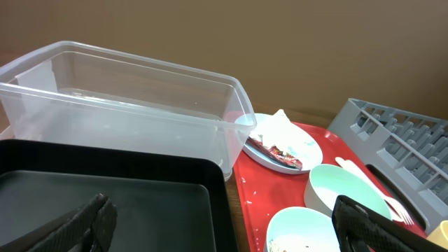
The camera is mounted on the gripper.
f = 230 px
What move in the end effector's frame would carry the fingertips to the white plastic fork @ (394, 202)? 11.5 inches to the right, 8.4 inches down, 8.6 inches forward.
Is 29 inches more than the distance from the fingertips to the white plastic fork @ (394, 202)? Yes.
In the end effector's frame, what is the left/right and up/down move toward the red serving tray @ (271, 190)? 2.9 inches to the right, 6.9 inches down.
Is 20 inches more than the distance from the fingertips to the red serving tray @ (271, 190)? Yes.
